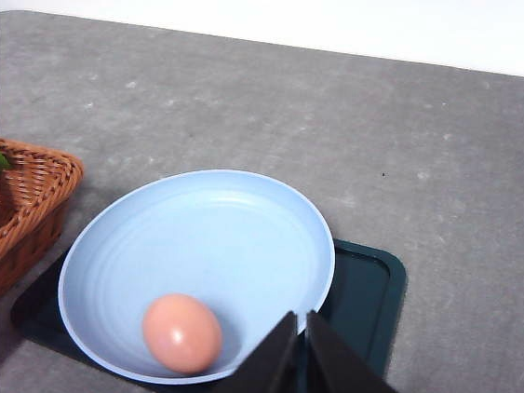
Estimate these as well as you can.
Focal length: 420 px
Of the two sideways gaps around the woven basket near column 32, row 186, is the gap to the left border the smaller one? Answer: yes
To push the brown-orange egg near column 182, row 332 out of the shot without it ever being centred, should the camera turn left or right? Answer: right
